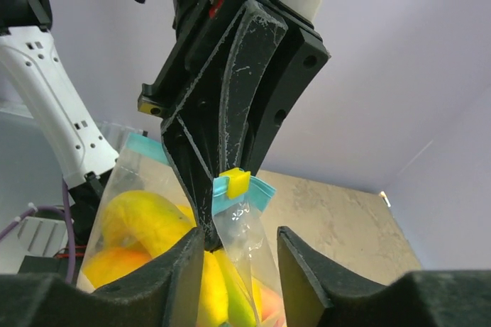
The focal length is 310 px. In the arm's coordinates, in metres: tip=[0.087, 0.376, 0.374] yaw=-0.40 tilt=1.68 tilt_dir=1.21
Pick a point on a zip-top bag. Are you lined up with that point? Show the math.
Zip-top bag: pixel (239, 223)
Where the gripper would land, going straight down: (237, 234)
Gap right in the picture ≈ 0.000 m
Gap up in the picture ≈ 0.004 m
Picture right, in the arm's axes = (cos(yaw), sin(yaw)) = (cos(-0.40), sin(-0.40)) = (0.921, -0.389)
Picture up, in the arm's axes = (-sin(yaw), cos(yaw)) = (0.389, 0.921)
Move = gap right × picture right + gap up × picture up = 0.000 × (0.921, -0.389) + 0.004 × (0.389, 0.921) = (0.002, 0.004) m
Goal = tip + move = (0.087, 0.376) + (0.002, 0.004) = (0.089, 0.380) m
Distance to move = √(0.002² + 0.004²) = 0.004 m
Lined up (within 0.02 m)? 0.004 < 0.02, so yes
